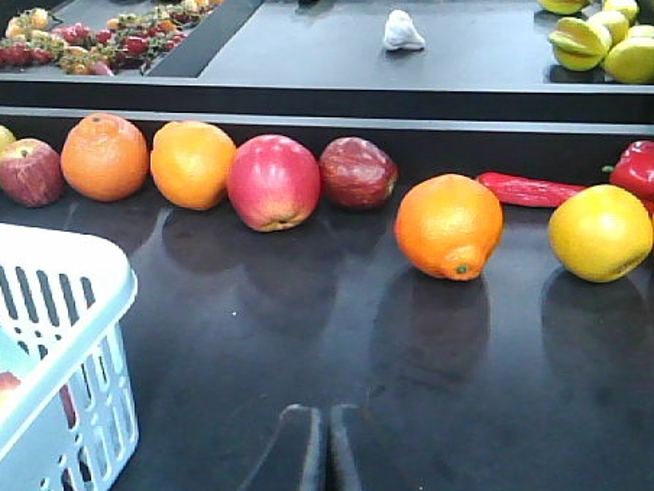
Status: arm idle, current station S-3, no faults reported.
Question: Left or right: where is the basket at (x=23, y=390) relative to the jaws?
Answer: Left

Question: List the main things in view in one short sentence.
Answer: In view are apples, orange and yellow citrus fruits, red peppers, a garlic bulb, yellow star-shaped fruits, small red and yellow fruits on stems, a plastic basket and dark gripper fingers.

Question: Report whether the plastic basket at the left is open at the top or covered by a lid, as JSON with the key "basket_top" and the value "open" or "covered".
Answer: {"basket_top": "open"}

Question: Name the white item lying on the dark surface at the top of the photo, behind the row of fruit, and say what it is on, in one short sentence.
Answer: A white garlic bulb is on the dark surface behind the row of fruit.

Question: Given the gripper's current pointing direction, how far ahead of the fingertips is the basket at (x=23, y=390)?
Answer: 20.0 cm

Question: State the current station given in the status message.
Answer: Station S-3

